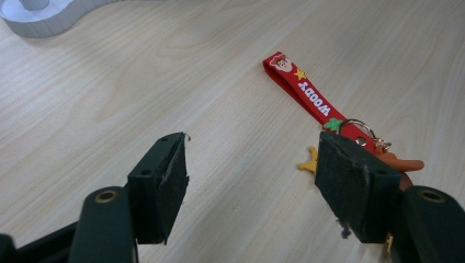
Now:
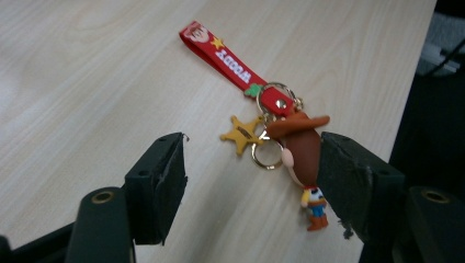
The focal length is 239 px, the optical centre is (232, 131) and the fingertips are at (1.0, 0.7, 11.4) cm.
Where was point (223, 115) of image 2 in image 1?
[300, 144]
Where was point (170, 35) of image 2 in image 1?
[252, 61]
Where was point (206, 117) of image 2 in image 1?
[284, 144]
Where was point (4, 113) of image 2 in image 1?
[99, 113]
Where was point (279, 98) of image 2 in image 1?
[358, 135]
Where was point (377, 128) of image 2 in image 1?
[464, 182]
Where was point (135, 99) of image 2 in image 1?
[216, 116]
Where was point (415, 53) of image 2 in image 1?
out of view
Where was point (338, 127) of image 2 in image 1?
[420, 174]
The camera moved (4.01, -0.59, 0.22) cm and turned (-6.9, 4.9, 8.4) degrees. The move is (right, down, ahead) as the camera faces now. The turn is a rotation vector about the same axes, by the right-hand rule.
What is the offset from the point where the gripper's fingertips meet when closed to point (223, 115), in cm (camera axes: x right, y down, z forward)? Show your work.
Same point in image 1: (300, 144)
Lens distortion: small
Without the rotation = (300, 144) rotated by (6.9, -4.9, -8.4) degrees = (278, 107)
Disparity in x = 278 - 223 = 55 px
Pixels from centre = 278 - 232 = 46 px
Depth = (focal length · move right - pixels from centre · move ahead) / disparity = (239 · 4.01 - 46 · 0.22) / 55 = (958.39 - 10.12) / 55 = 948.27 / 55 = 17.2 cm
Right of the camera = (x - centre x) · depth / focal length = (223 - 232) · 17.2 / 239 = -0.6 cm
Down from the camera = (y - centre y) · depth / focal length = (115 - 131) · 17.2 / 239 = -1.2 cm
Offset = (right, down, depth) - fingertips = (-0.6, -1.2, 17.2) - (1.0, 0.7, 11.4) = (-1.6, -1.9, 5.8) cm
Between the fingers? no
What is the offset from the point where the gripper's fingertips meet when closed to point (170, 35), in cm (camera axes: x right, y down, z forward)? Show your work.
Same point in image 1: (252, 61)
Lens distortion: small
Without the rotation = (252, 61) rotated by (6.9, -4.9, -8.4) degrees = (219, 28)
Disparity in x = 219 - 170 = 49 px
Pixels from centre = 219 - 232 = -13 px
Depth = (focal length · move right - pixels from centre · move ahead) / disparity = (239 · 4.01 - (-13) · 0.22) / 49 = (958.39 - (-2.86)) / 49 = 961.25 / 49 = 19.6 cm
Right of the camera = (x - centre x) · depth / focal length = (170 - 232) · 19.6 / 239 = -5.1 cm
Down from the camera = (y - centre y) · depth / focal length = (35 - 131) · 19.6 / 239 = -7.9 cm
Offset = (right, down, depth) - fingertips = (-5.1, -7.9, 19.6) - (1.0, 0.7, 11.4) = (-6.1, -8.6, 8.2) cm
Between the fingers? no
